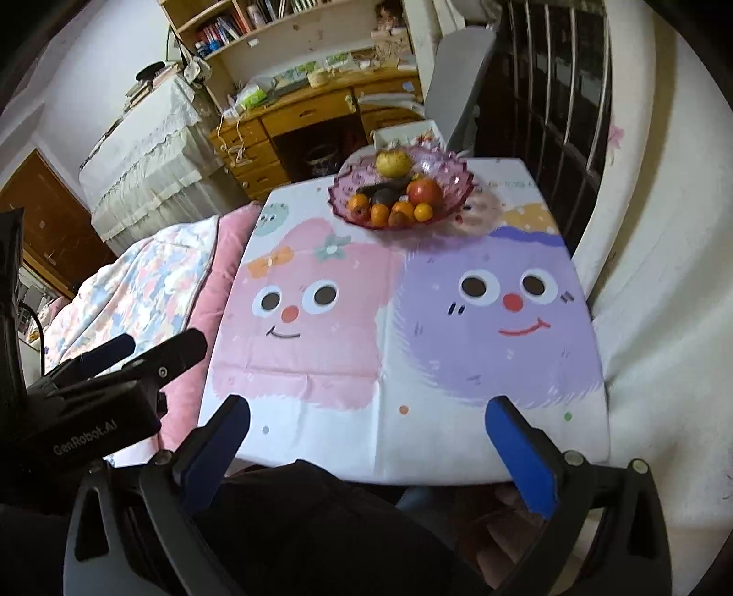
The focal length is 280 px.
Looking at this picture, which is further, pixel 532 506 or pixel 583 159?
pixel 583 159

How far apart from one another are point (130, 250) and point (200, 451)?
5.102 feet

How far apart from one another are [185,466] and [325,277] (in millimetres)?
445

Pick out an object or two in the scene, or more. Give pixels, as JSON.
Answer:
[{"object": "pink glass bowl", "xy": [459, 183]}]

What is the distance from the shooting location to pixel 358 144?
4.736 feet

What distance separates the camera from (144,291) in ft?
2.862

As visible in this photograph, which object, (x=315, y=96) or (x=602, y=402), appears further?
(x=315, y=96)

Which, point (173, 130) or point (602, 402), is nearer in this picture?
point (602, 402)

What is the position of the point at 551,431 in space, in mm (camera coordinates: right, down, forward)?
(239, 150, 287)

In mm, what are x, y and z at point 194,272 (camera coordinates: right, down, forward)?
(-584, -147, 807)

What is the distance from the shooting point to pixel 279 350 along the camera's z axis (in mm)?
446

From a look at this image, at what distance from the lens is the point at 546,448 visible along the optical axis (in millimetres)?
74

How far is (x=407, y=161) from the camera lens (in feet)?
1.647

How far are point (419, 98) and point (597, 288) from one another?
1.135 meters

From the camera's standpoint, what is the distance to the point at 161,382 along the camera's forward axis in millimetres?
99

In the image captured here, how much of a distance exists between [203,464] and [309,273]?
0.457 metres

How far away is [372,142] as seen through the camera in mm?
1215

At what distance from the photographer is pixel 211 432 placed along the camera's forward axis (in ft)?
0.273
